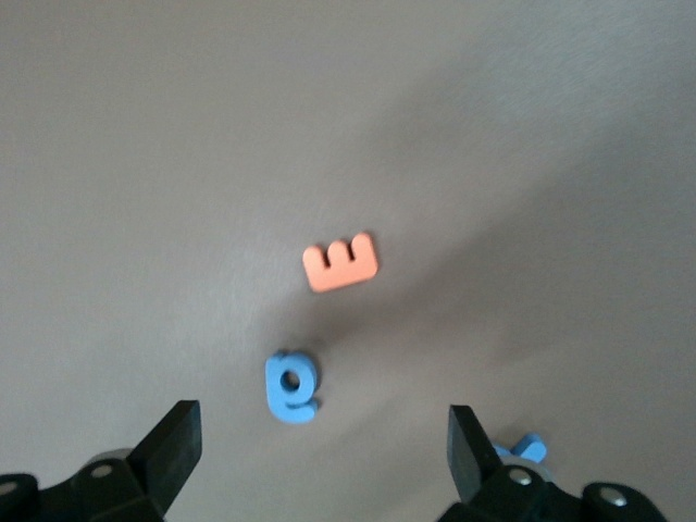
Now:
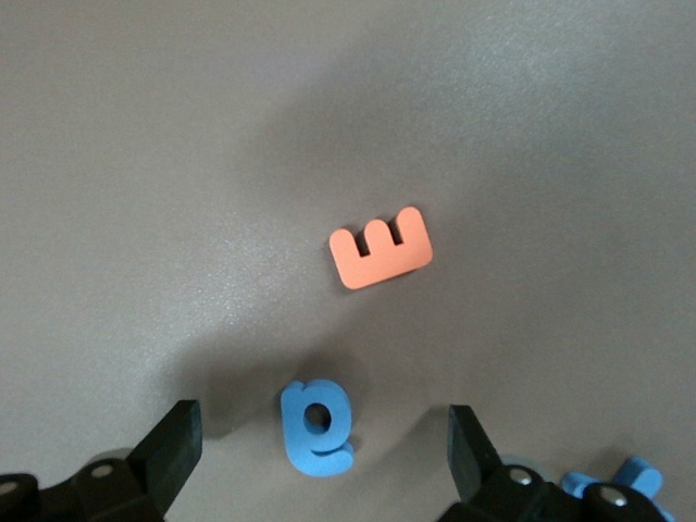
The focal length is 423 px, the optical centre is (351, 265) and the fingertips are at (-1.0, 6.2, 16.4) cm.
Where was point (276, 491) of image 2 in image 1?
[260, 431]
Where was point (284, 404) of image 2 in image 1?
[267, 369]
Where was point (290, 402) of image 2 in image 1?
[272, 368]
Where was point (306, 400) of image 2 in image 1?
[283, 367]
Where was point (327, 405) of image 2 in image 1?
[297, 372]
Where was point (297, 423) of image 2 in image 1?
[276, 384]
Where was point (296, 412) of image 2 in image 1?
[275, 376]
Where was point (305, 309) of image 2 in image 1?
[286, 303]
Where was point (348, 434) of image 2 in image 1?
[312, 394]
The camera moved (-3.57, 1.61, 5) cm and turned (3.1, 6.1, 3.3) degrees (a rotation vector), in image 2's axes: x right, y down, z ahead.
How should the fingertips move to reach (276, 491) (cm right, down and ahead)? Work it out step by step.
Match in image 1: (260, 431)
Lens distortion: small
Without the rotation = (260, 431) rotated by (-3.1, -6.1, -3.3) degrees = (220, 470)
Shift in x = 220 − 276 = -56 px
Pixels from centre = 220 − 351 = -131 px
Depth = (focal length × move right − pixels from centre × move ahead) ÷ shift = (423 × (-3.57) − (-131) × 5) ÷ (-56) = (-1510.11 − (-655)) ÷ (-56) = -855.11 ÷ (-56) = 15.3 cm
Right of the camera = (x − centre x) × depth ÷ focal length = (276 − 351) × 15.3 ÷ 423 = -2.7 cm
Down from the camera = (y − centre y) × depth ÷ focal length = (491 − 265) × 15.3 ÷ 423 = 8.2 cm
Offset = (right, down, depth) − fingertips = (-2.7, 8.2, 15.3) − (-1.0, 6.2, 16.4) = (-1.7, 2.0, -1.1) cm
If I closed now, would that point be between the fingertips? no
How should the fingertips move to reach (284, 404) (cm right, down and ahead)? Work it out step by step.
Match in image 1: (267, 369)
Lens distortion: small
Without the rotation = (267, 369) rotated by (-3.1, -6.1, -3.3) degrees = (224, 403)
Shift in x = 224 − 284 = -60 px
Pixels from centre = 224 − 351 = -127 px
Depth = (focal length × move right − pixels from centre × move ahead) ÷ shift = (423 × (-3.57) − (-127) × 5) ÷ (-60) = (-1510.11 − (-635)) ÷ (-60) = -875.11 ÷ (-60) = 14.6 cm
Right of the camera = (x − centre x) × depth ÷ focal length = (284 − 351) × 14.6 ÷ 423 = -2.3 cm
Down from the camera = (y − centre y) × depth ÷ focal length = (404 − 265) × 14.6 ÷ 423 = 4.8 cm
Offset = (right, down, depth) − fingertips = (-2.3, 4.8, 14.6) − (-1.0, 6.2, 16.4) = (-1.3, -1.4, -1.8) cm
If I closed now, would that point be between the fingertips? maybe
